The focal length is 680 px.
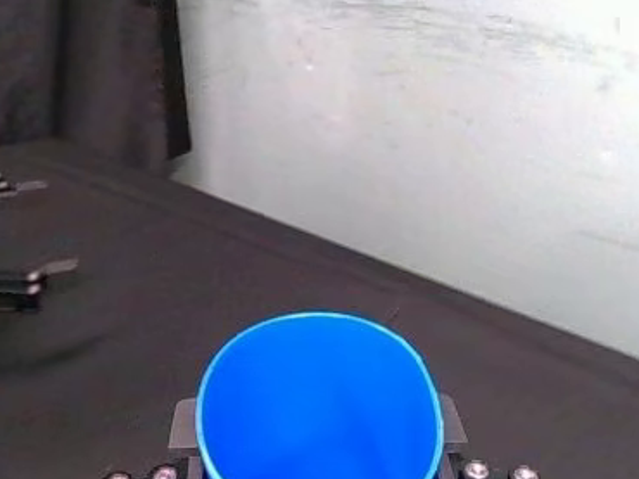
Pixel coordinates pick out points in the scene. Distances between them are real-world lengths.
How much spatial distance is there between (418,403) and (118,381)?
31.9cm

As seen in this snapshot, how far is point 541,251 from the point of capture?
790mm

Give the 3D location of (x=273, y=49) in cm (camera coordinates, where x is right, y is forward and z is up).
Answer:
(-6.5, 95.4, 26.6)

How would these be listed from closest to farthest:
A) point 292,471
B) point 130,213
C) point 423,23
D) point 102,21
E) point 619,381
1. point 292,471
2. point 619,381
3. point 130,213
4. point 423,23
5. point 102,21

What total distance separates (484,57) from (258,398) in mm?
651

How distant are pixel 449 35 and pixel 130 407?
0.552 m

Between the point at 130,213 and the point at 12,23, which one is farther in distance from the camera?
the point at 12,23

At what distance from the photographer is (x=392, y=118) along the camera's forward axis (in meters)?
0.861

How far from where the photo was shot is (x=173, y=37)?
96.4cm

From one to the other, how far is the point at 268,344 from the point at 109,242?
47.3 centimetres

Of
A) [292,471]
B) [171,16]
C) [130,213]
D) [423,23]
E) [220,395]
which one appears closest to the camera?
[220,395]

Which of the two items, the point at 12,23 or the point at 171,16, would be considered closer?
the point at 12,23

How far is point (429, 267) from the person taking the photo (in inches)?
35.62

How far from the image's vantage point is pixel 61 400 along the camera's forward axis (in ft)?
1.394

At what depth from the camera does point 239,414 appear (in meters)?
0.181

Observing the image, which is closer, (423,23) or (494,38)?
(494,38)

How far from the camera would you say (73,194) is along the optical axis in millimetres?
713

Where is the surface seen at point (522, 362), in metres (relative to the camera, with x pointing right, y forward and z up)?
(0.137, 0.471, -0.084)

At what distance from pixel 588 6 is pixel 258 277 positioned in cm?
41.3

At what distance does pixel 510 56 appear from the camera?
2.415 feet

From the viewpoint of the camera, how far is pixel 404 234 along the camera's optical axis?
2.993 feet

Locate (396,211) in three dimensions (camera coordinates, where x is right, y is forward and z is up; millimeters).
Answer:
(100, 907, 36)

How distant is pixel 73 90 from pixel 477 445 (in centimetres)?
71.9
